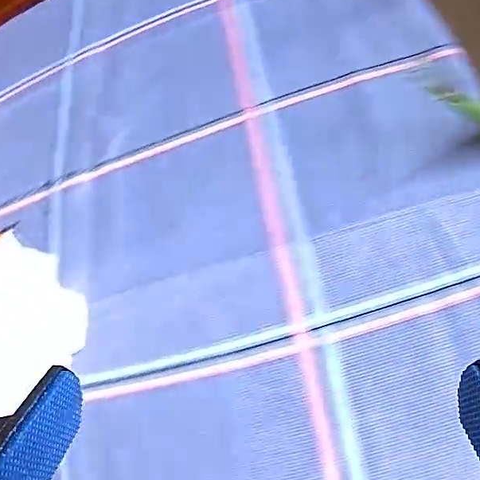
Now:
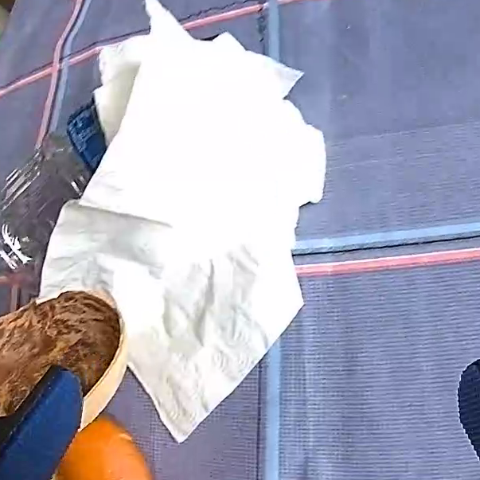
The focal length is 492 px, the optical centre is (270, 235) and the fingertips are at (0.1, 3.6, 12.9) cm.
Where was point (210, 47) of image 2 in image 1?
out of view
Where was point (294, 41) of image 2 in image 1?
[67, 222]
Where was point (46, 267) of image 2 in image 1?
out of view
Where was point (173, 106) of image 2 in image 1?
out of view
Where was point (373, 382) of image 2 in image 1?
[123, 477]
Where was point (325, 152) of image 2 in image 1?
[86, 311]
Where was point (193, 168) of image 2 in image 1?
out of view
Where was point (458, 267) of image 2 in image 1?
[166, 390]
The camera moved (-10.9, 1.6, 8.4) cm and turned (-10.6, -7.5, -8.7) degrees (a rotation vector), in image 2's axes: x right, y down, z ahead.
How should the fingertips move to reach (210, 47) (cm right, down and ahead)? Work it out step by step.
In image 1: out of view, so can't triangulate
Estimated depth ≈ 20.6 cm
Right of the camera ≈ -2.7 cm
Down from the camera ≈ -8.4 cm
Offset = (right, down, depth) − fingertips = (-2.7, -8.4, 20.6) − (0.1, 3.6, 12.9) = (-2.8, -12.0, 7.7) cm
Would closing now pinch that exact spot? no
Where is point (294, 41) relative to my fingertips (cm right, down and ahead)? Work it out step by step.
In image 1: (67, 222)
Lens distortion: too large to triangulate
Estimated depth ≈ 25.9 cm
Right of the camera ≈ 1.3 cm
Down from the camera ≈ -10.8 cm
Offset = (right, down, depth) − fingertips = (1.3, -10.8, 25.9) − (0.1, 3.6, 12.9) = (1.2, -14.4, 13.0) cm
Would closing now pinch that exact spot? no
